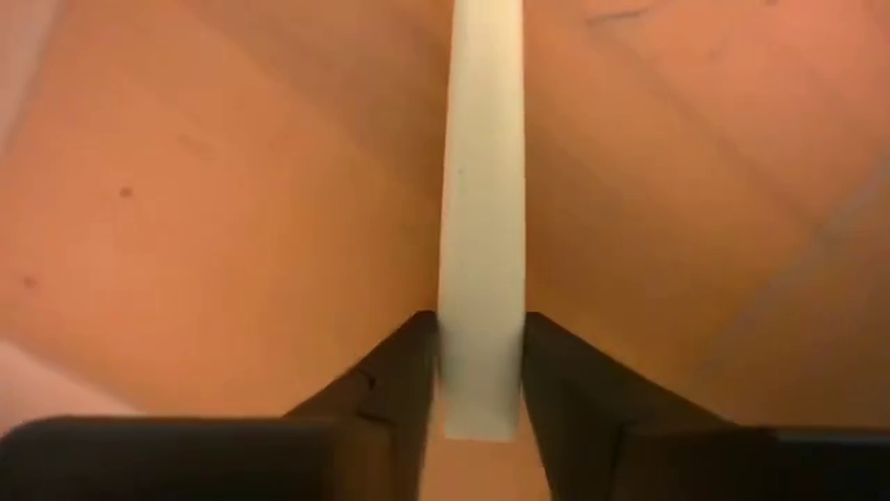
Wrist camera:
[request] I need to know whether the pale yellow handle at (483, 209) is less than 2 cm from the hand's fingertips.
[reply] no
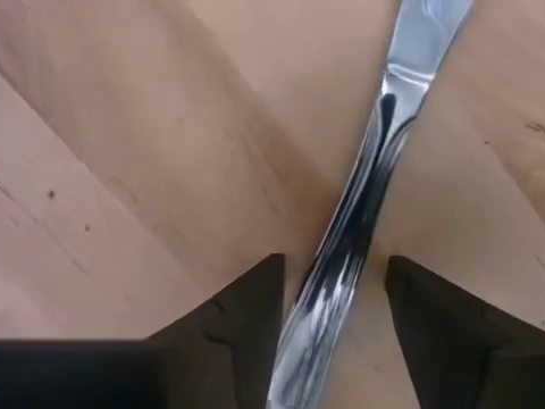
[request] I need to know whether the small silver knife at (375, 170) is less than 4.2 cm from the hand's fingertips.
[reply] yes
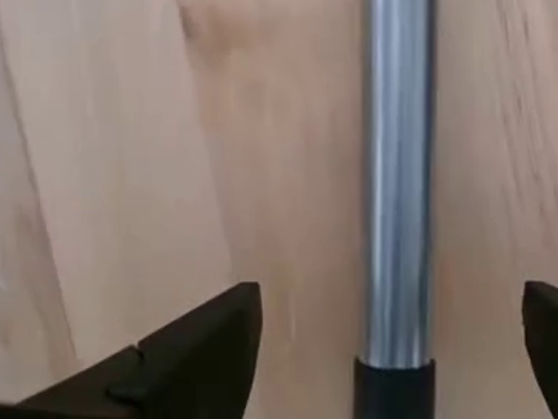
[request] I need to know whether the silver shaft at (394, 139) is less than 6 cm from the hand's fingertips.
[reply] yes
